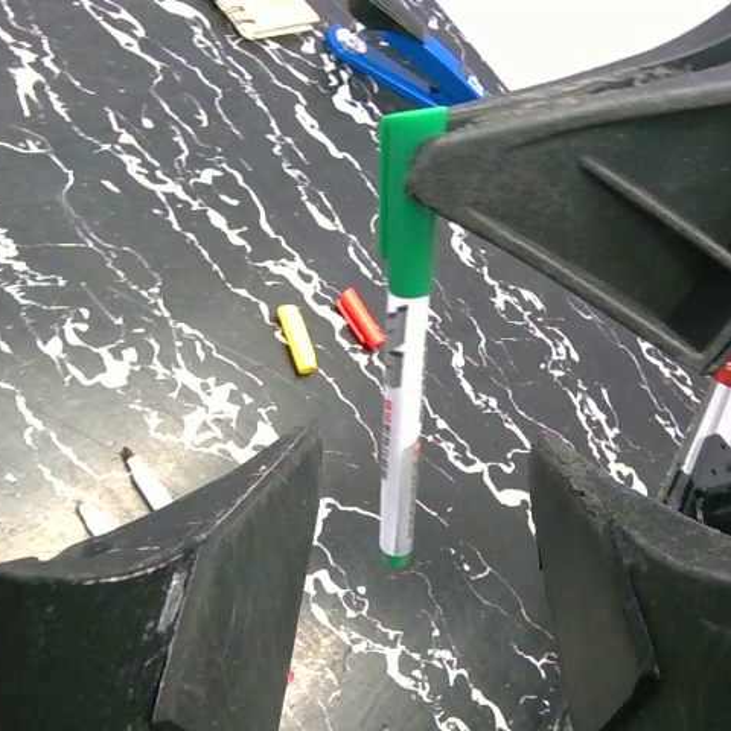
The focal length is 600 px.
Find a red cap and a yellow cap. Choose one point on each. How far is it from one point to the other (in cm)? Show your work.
Red cap: pixel (360, 317), depth: about 38.9 cm
Yellow cap: pixel (299, 338), depth: about 35.5 cm
Offset across the image: about 3.6 cm
Depth offset = 38.9 - 35.5 = 3.4 cm
Total distance = sqrt(offset across the image^2 + depth offset^2) = sqrt(3.6^2 + 3.4^2) = 5.0 cm
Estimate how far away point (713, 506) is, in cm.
49.0
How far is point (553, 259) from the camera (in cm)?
13.1
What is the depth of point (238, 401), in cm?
32.8
